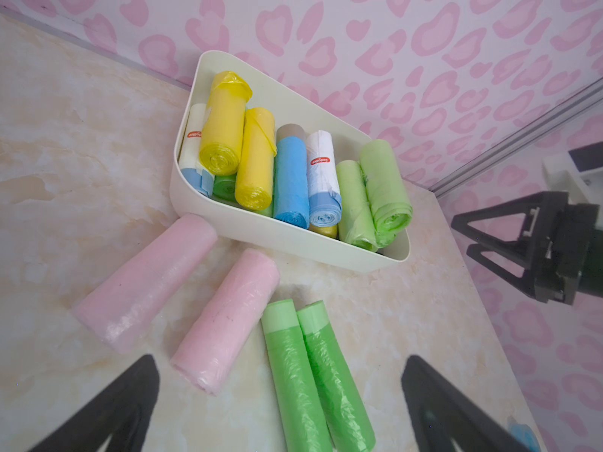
Operator: From the camera, how far is point 272,166, in m? Roughly is fine. Number only.
Robot: 0.31
Operator: How far away from the viewer does point 525,332 sit, in m? Roughly is fine. Number only.
Robot: 0.63
Operator: For this image, determine the depth of point 103,416. (Unit: m) Roughly is fine. Number only.
Robot: 0.06
Operator: Compare the depth of point 202,186 and point 503,191; which is closer to the camera?
Robot: point 202,186
Operator: I want to know how far point 450,157 is from the camera. (Unit: m) Roughly is fine. Number only.
Robot: 0.71
